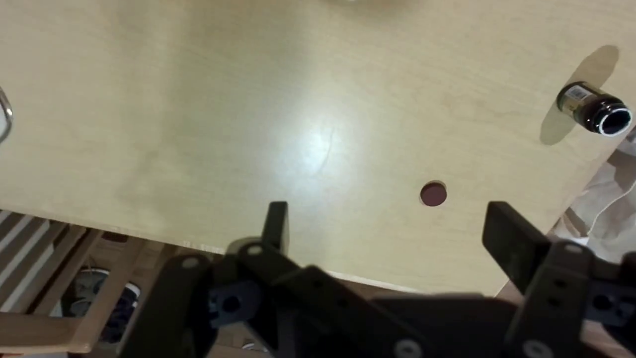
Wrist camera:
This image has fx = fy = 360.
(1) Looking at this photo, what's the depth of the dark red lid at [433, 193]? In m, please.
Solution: Maybe 0.585 m.
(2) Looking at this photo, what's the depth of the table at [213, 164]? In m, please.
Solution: Maybe 0.565 m.
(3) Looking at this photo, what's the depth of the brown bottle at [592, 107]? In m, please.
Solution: Maybe 0.444 m.
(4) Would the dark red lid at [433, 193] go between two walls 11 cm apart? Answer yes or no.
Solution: Yes
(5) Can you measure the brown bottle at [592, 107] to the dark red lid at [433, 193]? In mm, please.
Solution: I get 234 mm.
